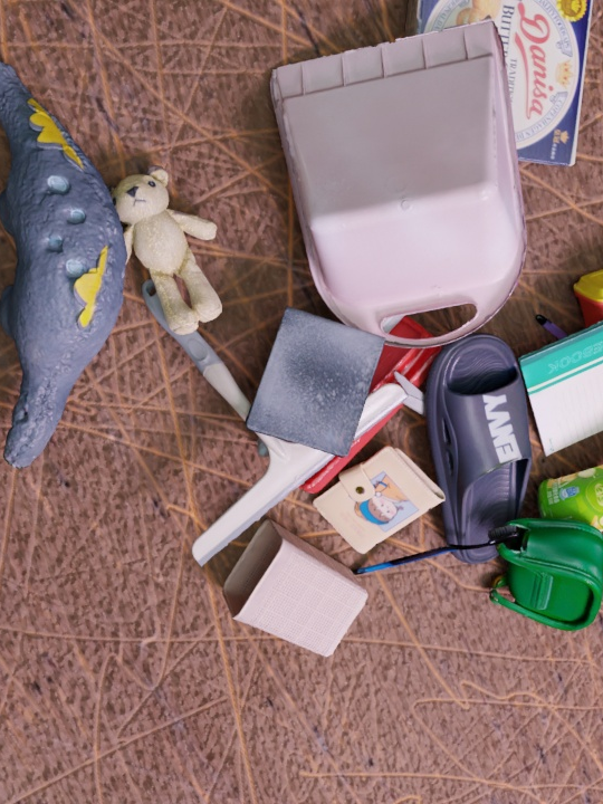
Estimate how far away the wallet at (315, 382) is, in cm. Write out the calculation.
Endpoints: (332, 320), (293, 443)
True size ~ 11.6 cm
Size in pixels = sqrt((332 - 293)**2 + (443 - 320)**2) = 129 px
Focal length ~ 1020 px
Depth = focal length * true size / size in pixels = 1020 * 11.6 / 129 = 91.7 cm
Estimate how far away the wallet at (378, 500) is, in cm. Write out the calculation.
Endpoints: (333, 528), (421, 470)
True size ~ 10.8 cm
Size in pixels = sqrt((421 - 333)**2 + (528 - 470)**2) = 105 px
Depth = focal length * true size / size in pixels = 1020 * 10.8 / 105 = 104.9 cm
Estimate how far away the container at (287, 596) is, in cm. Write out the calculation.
Endpoints: (238, 559), (348, 629)
True size ~ 13.1 cm
Size in pixels = sqrt((348 - 238)**2 + (629 - 559)**2) = 130 px
Depth = focal length * true size / size in pixels = 1020 * 13.1 / 130 = 102.8 cm
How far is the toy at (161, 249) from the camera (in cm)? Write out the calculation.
Endpoints: (134, 174), (216, 318)
True size ~ 15.0 cm
Size in pixels = sqrt((216 - 134)**2 + (318 - 174)**2) = 166 px
Depth = focal length * true size / size in pixels = 1020 * 15.0 / 166 = 92.2 cm
